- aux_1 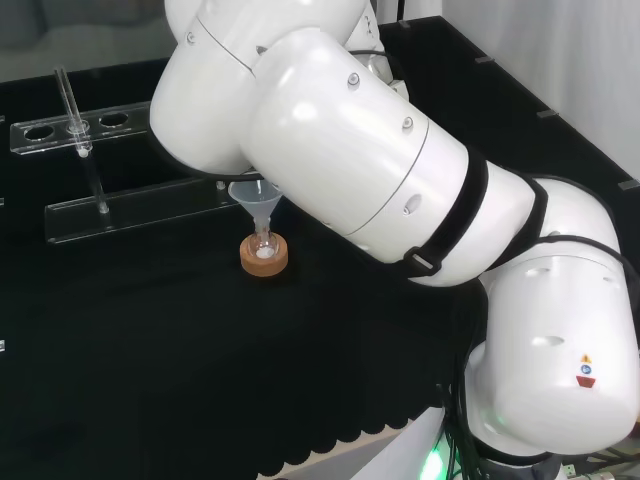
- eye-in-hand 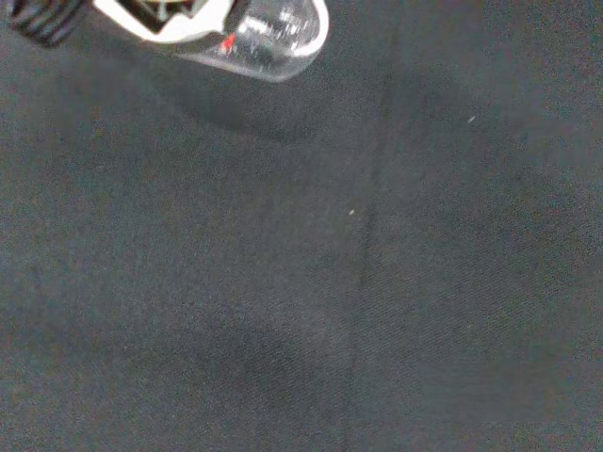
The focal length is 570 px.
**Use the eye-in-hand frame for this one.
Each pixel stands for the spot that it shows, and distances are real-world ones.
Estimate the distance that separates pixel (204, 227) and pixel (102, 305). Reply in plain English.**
As the crow flies, pixel (204, 227) to pixel (102, 305) is 37 millimetres.

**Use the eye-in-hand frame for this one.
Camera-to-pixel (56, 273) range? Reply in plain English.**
Pixel (56, 273) appears at a camera distance of 161 millimetres.

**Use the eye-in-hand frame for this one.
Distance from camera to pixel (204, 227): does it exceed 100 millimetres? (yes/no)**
Yes

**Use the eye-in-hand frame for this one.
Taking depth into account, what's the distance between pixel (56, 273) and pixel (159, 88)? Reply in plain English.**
Going straight from pixel (56, 273) to pixel (159, 88) covers 69 millimetres.

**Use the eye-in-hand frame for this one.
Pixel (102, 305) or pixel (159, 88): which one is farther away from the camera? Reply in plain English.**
Between pixel (102, 305) and pixel (159, 88), the one lying at greater depth is pixel (159, 88).

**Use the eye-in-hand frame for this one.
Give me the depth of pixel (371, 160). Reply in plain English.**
Pixel (371, 160) is at a depth of 195 millimetres.

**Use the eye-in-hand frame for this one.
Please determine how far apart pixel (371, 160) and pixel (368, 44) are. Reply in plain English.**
The actual distance between pixel (371, 160) and pixel (368, 44) is close to 49 millimetres.

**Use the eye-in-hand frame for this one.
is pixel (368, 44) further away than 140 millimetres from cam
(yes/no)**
Yes

